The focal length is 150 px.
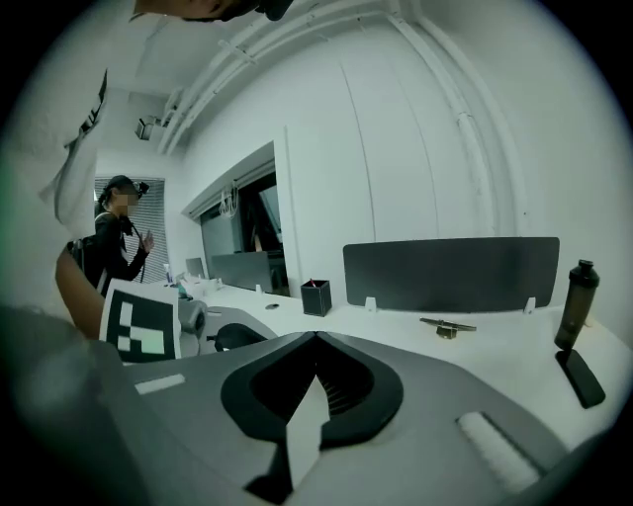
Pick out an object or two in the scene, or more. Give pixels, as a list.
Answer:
- person (114, 248)

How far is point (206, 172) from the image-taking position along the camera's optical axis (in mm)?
1271

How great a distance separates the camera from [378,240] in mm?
685

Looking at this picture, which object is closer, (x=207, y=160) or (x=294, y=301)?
(x=294, y=301)

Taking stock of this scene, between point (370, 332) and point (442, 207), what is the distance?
0.60 metres

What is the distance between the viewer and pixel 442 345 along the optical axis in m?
0.27

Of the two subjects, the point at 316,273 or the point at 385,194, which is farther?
the point at 316,273

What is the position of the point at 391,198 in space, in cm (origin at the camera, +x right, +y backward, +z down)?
(34.0, -62.6, -25.3)

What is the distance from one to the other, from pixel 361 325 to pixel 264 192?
137.3 cm

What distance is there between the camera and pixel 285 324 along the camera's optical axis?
48.4 centimetres

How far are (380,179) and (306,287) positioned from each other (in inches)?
23.13

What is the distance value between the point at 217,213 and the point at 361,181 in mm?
1790

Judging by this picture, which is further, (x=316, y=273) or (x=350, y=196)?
(x=316, y=273)

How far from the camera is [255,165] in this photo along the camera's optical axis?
1.08m

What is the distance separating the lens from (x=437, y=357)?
0.24 metres

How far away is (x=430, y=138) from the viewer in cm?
48.8

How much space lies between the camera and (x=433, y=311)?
1.304 feet

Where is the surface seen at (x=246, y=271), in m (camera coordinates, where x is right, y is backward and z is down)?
(-0.425, -0.848, 0.111)
